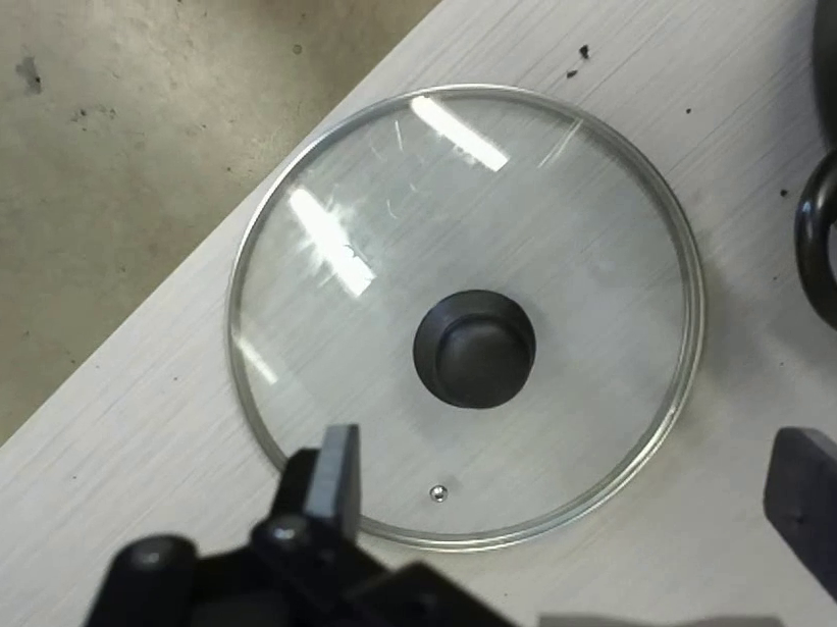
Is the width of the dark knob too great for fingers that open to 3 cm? Yes
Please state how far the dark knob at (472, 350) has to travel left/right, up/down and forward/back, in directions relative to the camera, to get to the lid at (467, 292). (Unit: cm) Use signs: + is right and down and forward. -0.1, -2.8, +2.0
